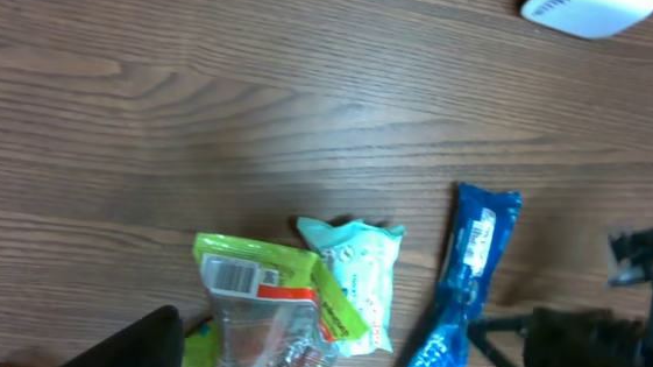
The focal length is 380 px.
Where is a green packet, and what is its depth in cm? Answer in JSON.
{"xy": [283, 310], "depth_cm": 25.9}
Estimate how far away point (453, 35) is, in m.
0.321
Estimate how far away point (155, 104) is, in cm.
28.9
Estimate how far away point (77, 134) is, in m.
0.282
